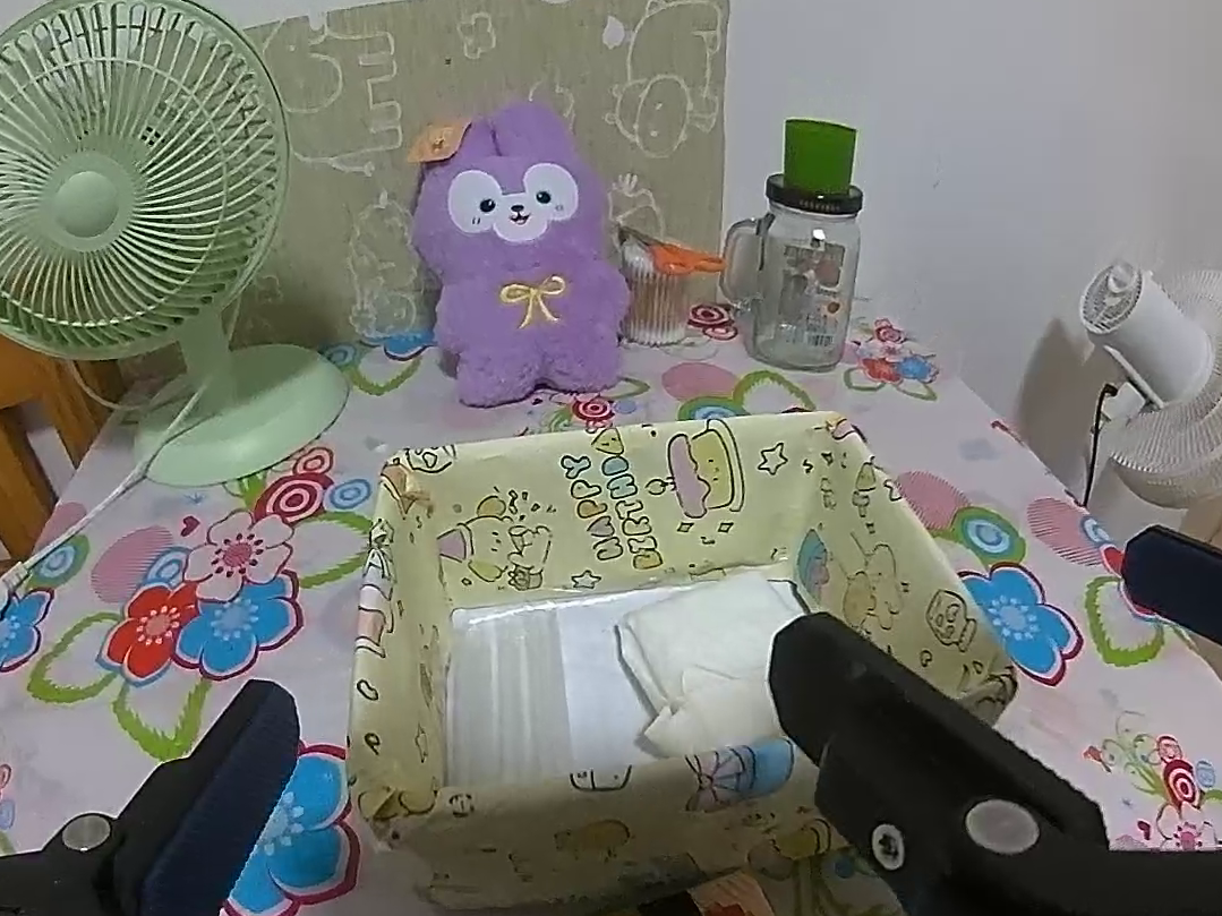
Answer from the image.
How broad is the plush? Give it in m. -> 0.120m.
